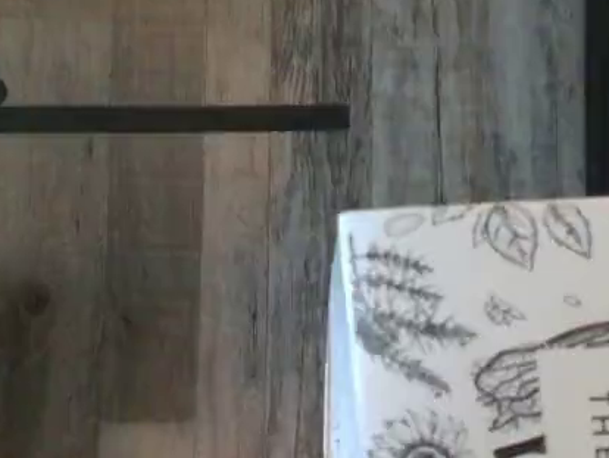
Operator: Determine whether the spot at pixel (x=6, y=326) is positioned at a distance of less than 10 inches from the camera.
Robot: No
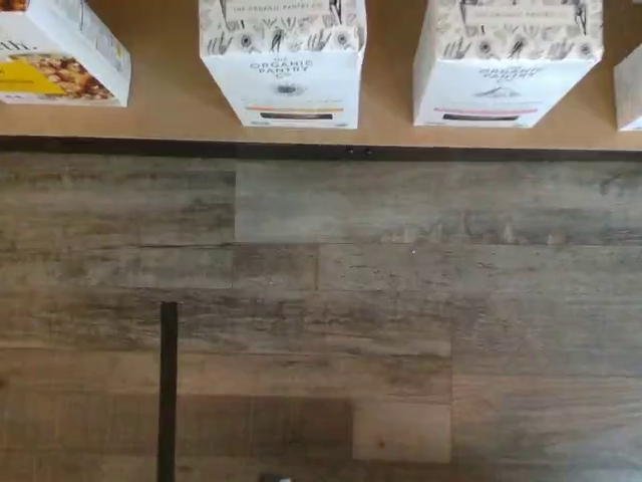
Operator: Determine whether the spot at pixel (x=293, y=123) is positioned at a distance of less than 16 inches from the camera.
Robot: No
